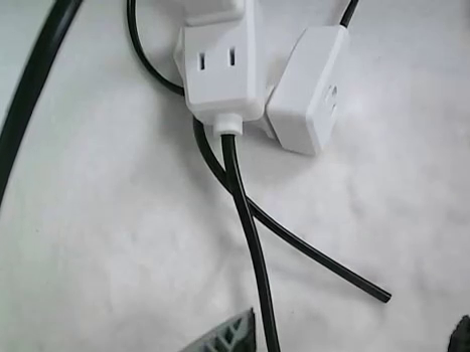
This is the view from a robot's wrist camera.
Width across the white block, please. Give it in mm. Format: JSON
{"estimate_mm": 24}
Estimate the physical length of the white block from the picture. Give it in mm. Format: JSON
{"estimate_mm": 49}
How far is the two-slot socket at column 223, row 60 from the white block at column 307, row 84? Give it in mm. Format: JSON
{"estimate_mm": 32}
